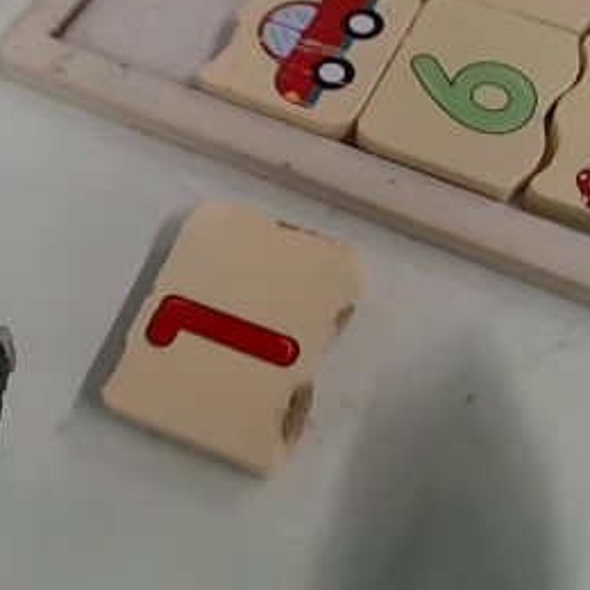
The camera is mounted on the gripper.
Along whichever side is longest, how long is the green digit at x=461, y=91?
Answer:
1.8 cm
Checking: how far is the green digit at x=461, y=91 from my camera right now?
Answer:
14.3 cm
